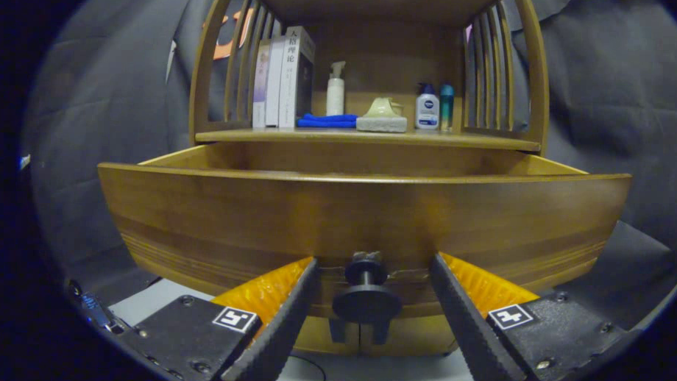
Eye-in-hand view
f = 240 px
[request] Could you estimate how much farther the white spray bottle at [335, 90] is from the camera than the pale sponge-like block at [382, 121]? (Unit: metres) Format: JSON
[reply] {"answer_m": 0.237}
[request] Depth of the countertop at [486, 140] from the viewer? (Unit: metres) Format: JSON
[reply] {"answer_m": 0.272}
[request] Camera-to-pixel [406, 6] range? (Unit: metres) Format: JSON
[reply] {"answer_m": 0.388}
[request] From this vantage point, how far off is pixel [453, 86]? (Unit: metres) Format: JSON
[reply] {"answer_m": 0.540}
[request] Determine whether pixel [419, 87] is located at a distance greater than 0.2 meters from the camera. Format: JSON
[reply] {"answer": true}
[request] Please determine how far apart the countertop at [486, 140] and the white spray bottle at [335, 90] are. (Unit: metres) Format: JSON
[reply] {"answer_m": 0.404}
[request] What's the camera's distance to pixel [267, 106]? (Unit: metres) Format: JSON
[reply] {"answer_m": 0.473}
